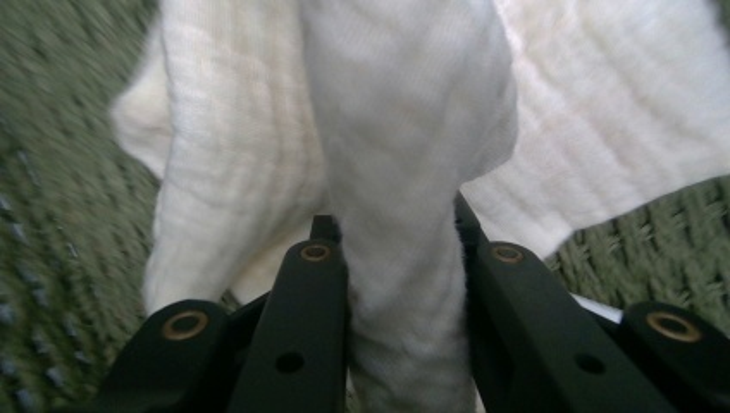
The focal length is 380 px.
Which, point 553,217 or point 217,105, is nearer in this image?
point 217,105

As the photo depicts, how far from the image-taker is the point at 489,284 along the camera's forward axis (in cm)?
7.2

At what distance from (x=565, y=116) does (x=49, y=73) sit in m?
0.16

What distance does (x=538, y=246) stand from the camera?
11.4cm

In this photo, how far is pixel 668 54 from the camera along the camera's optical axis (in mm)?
111

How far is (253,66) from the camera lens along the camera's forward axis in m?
0.10

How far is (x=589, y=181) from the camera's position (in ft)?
0.38

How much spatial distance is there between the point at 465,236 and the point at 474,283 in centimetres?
1.1

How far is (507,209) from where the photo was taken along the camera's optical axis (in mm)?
105

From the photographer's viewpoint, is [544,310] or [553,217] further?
[553,217]

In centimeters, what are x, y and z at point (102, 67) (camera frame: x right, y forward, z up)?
(-8.2, 11.6, 4.3)

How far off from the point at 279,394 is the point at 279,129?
70mm

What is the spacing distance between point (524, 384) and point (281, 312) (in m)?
0.04

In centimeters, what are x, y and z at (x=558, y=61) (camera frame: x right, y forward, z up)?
(6.0, 11.5, 4.5)

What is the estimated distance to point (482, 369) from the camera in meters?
0.07

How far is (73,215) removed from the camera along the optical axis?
0.400 feet

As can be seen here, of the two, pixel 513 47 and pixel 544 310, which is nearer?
pixel 544 310
